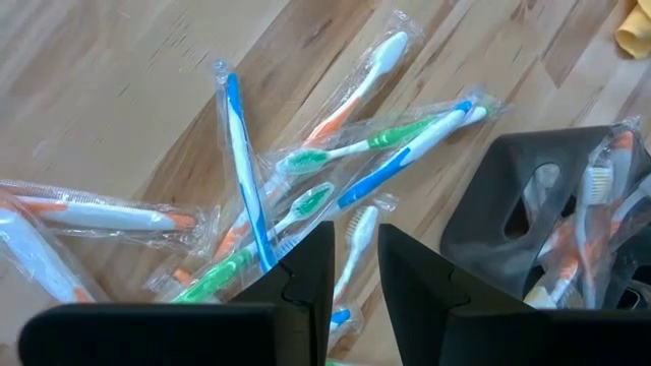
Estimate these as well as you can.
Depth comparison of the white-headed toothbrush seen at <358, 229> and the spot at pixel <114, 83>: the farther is the white-headed toothbrush seen at <358, 229>.
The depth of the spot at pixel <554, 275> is 23.8 cm.
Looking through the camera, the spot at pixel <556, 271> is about 24.2 cm away.
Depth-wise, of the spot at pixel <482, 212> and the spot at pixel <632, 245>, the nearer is the spot at pixel <482, 212>.
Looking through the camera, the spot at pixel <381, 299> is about 26.1 cm away.
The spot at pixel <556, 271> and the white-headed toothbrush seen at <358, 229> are 15.3 cm apart.
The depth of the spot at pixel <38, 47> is 15.2 cm.
